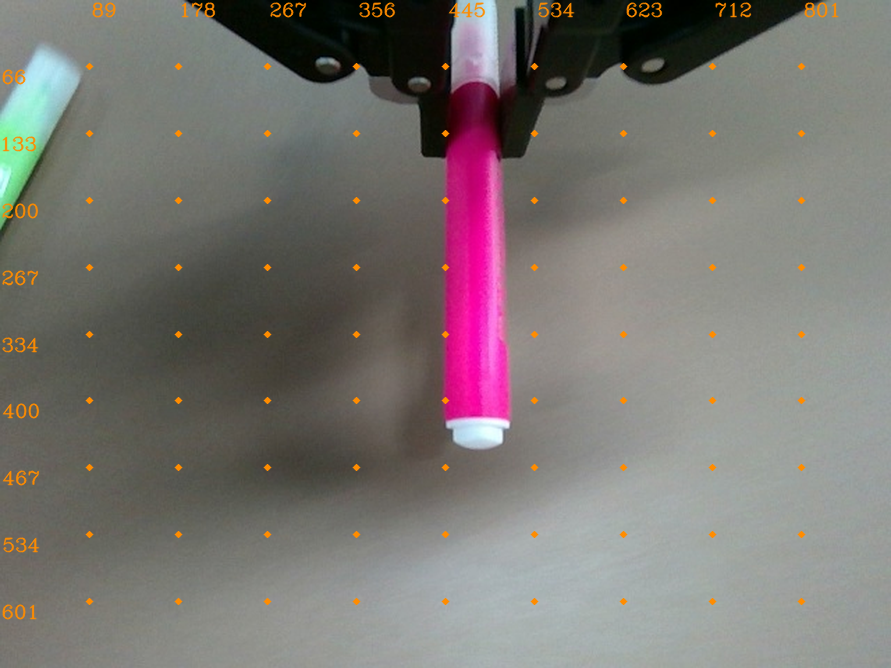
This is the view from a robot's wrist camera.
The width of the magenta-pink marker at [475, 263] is 1.4 centimetres.
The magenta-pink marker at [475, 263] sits 12.8 centimetres from the camera.
